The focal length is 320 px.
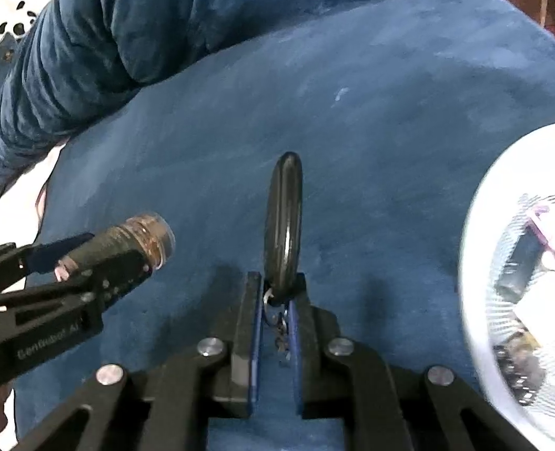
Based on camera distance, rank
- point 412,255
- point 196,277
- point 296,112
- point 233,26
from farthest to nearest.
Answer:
point 233,26
point 296,112
point 196,277
point 412,255

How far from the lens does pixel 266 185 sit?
14.93 inches

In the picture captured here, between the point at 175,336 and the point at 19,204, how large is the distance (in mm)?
724

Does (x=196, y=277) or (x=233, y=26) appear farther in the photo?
(x=233, y=26)

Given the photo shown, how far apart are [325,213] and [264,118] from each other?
19.9cm

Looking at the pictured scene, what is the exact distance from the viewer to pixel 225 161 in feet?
1.417

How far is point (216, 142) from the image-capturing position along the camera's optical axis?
18.18 inches

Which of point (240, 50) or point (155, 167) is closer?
point (155, 167)

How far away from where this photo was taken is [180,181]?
1.478 ft

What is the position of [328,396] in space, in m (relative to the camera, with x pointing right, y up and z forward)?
(0.012, -0.039, 0.066)

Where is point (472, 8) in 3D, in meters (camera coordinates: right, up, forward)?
(0.354, 0.382, 0.405)

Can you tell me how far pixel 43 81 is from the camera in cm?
57.7

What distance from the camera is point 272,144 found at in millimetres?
413

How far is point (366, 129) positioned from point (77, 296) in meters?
0.344

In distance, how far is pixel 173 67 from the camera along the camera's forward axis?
2.139 feet

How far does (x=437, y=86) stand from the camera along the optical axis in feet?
1.168

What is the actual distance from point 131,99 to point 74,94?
0.494ft
